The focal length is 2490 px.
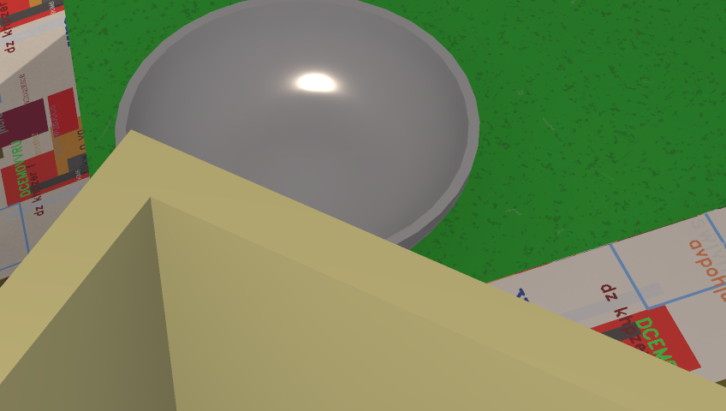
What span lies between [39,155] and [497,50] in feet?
0.579

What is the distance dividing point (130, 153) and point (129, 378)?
49mm

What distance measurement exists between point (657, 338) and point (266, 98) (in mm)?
139

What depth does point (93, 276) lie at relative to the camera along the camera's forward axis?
0.471 metres

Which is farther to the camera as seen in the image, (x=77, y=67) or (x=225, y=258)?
(x=77, y=67)

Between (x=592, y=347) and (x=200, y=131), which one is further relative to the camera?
(x=200, y=131)

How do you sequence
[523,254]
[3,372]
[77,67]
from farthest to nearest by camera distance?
[77,67] > [523,254] > [3,372]

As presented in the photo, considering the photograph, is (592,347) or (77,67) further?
(77,67)

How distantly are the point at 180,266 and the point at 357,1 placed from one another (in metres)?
0.230

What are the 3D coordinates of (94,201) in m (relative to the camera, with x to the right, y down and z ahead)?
(-0.052, -0.001, 0.479)

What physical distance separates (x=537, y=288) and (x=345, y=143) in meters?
0.078

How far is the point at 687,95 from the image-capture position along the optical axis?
2.371ft

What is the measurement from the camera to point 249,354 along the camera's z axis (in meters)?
0.503

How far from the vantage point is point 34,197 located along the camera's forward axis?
619 millimetres

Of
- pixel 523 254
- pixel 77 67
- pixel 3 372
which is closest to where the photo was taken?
pixel 3 372

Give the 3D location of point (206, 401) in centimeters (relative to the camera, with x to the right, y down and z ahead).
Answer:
(-3.3, 4.1, 52.6)

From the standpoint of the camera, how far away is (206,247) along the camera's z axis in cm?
48.2

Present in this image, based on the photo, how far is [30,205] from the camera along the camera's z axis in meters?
0.620

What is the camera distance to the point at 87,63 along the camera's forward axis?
73.4 cm

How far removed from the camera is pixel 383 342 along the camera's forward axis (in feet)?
1.555

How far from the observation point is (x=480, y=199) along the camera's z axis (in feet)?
2.293

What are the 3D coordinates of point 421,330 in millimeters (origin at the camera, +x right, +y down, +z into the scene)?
(11, 23, 464)

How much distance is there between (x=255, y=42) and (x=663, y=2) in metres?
0.126
